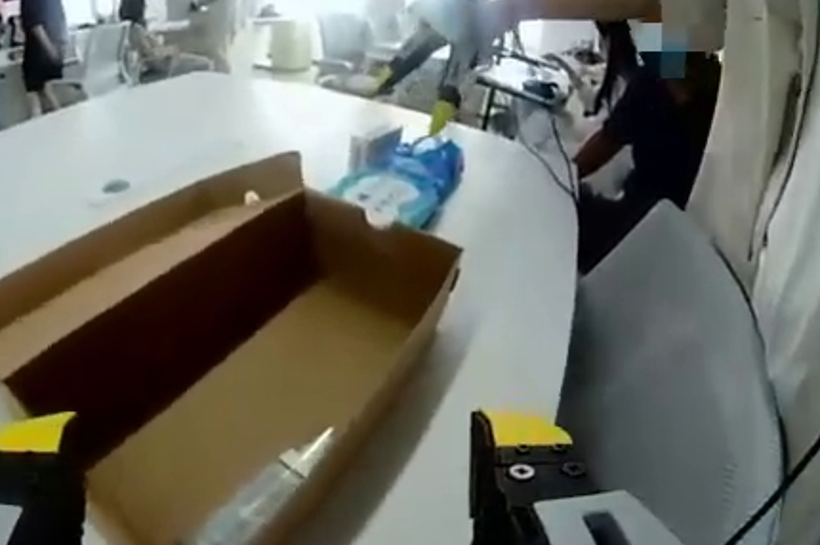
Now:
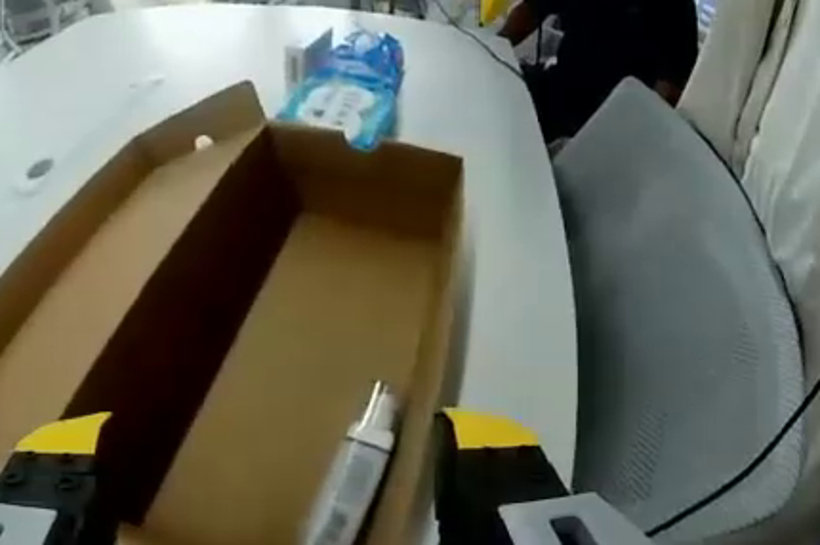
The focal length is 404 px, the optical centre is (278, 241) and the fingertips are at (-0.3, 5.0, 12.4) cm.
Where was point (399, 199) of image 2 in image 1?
[403, 281]
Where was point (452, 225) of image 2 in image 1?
[436, 307]
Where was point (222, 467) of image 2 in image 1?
[164, 454]
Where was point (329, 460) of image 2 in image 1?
[256, 474]
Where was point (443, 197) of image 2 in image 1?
[437, 282]
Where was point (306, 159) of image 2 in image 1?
[329, 227]
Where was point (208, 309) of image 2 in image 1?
[204, 328]
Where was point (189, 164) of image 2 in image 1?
[234, 212]
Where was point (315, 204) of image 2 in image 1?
[333, 273]
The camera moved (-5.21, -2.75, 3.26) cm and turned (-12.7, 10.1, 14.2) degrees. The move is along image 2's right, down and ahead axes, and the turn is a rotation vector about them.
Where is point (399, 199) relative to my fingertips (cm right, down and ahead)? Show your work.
Match in image 1: (403, 281)
Lens distortion: small
With the camera's turn undone = (403, 281) rotated by (12.7, -10.1, -14.2) degrees = (324, 169)
Shift in x = 324 − 399 = -75 px
Pixels from centre = 324 − 278 = 46 px
Depth = (focal length × move right − pixels from centre × move ahead) / shift = (404 × (-5.21) − 46 × 3.26) / (-75) = (-2104.84 − 149.96) / (-75) = -2254.8 / (-75) = 30.1 cm
Right of the camera ≈ 9.3 cm
Down from the camera ≈ -3.3 cm
From the fingertips = (right, down, depth) − fingertips = (9.3, -3.3, 30.1) − (-0.3, 5.0, 12.4) = (9.6, -8.3, 17.7) cm
Between the fingers? no
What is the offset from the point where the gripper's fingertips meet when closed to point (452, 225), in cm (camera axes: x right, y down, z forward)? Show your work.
Match in image 1: (436, 307)
Lens distortion: small
With the camera's turn undone = (436, 307) rotated by (12.7, -10.1, -14.2) degrees = (358, 186)
Shift in x = 358 − 452 = -94 px
Pixels from centre = 358 − 278 = 80 px
Depth = (focal length × move right − pixels from centre × move ahead) / shift = (404 × (-5.21) − 80 × 3.26) / (-94) = (-2104.84 − 260.8) / (-94) = -2365.64 / (-94) = 25.2 cm
Right of the camera ≈ 11.6 cm
Down from the camera ≈ -1.0 cm
From the fingertips = (right, down, depth) − fingertips = (11.6, -1.0, 25.2) − (-0.3, 5.0, 12.4) = (11.9, -6.0, 12.8) cm
Between the fingers? no
